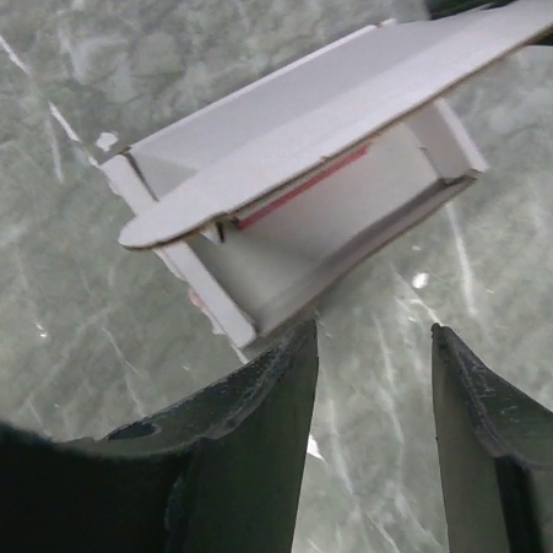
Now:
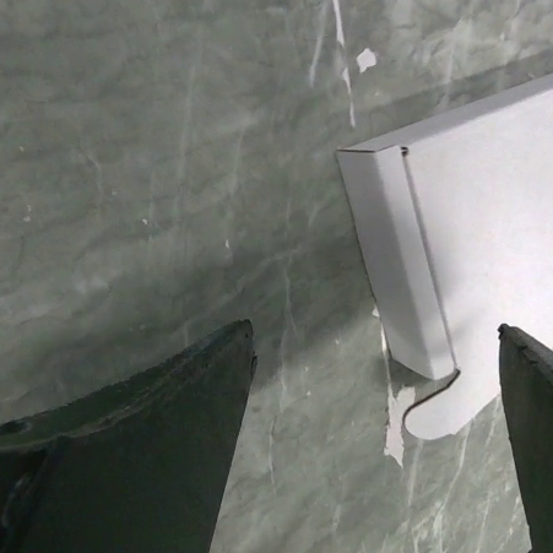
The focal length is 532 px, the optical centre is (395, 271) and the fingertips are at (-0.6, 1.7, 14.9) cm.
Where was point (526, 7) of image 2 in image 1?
[259, 23]
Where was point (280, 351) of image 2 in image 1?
[129, 393]
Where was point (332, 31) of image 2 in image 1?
[64, 135]
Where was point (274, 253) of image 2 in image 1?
[86, 318]
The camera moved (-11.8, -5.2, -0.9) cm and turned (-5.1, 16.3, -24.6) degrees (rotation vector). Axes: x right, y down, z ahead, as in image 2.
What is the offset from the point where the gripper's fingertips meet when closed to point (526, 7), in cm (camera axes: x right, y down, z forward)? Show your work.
In image 1: (259, 23)
Lens distortion: small
Without the rotation = (259, 23) rotated by (5.1, -16.3, 24.6) degrees = (225, -138)
Shift in x = 225 - 526 = -301 px
Pixels from centre = 225 - 395 = -170 px
Depth = (focal length * move right - pixels from centre * move ahead) / shift = (532 * (-11.8) - (-170) * (-0.9)) / (-301) = (-6277.6 - 153) / (-301) = -6430.6 / (-301) = 21.4 cm
Right of the camera = (x - centre x) * depth / focal length = (526 - 395) * 21.4 / 532 = 5.3 cm
Down from the camera = (y - centre y) * depth / focal length = (7 - 271) * 21.4 / 532 = -10.6 cm
From the fingertips = (right, down, depth) - fingertips = (5.3, -10.6, 21.4) - (-0.6, 1.7, 14.9) = (5.9, -12.3, 6.5) cm
Between the fingers? no
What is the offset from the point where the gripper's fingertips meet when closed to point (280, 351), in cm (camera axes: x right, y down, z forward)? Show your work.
In image 1: (129, 393)
Lens distortion: small
Without the rotation = (129, 393) rotated by (5.1, -16.3, 24.6) degrees = (-116, 183)
Shift in x = -116 - 280 = -396 px
Pixels from centre = -116 - 395 = -511 px
Depth = (focal length * move right - pixels from centre * move ahead) / shift = (532 * (-11.8) - (-511) * (-0.9)) / (-396) = (-6277.6 - 459.9) / (-396) = -6737.5 / (-396) = 17.0 cm
Right of the camera = (x - centre x) * depth / focal length = (280 - 395) * 17.0 / 532 = -3.7 cm
Down from the camera = (y - centre y) * depth / focal length = (351 - 271) * 17.0 / 532 = 2.6 cm
From the fingertips = (right, down, depth) - fingertips = (-3.7, 2.6, 17.0) - (-0.6, 1.7, 14.9) = (-3.1, 0.9, 2.1) cm
Between the fingers? no
